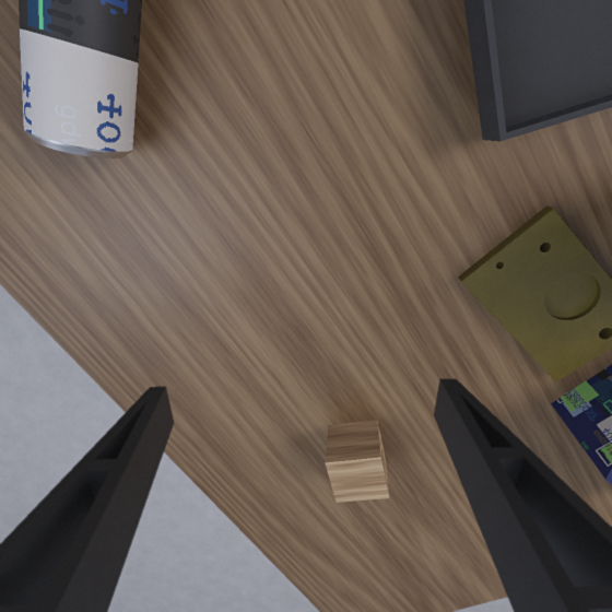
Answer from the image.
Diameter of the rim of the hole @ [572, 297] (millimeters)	32
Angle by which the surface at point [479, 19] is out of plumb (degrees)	0
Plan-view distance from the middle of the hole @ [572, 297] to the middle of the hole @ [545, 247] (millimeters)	39
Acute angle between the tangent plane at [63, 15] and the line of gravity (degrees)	74
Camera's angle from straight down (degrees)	25
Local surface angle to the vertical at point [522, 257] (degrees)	90
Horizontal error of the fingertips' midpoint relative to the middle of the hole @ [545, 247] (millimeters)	130
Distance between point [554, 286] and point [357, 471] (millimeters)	181
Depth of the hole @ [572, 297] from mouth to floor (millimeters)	4
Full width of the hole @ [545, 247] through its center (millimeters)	6
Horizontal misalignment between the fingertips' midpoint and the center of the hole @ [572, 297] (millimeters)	155
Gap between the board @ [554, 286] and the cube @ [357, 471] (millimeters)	118
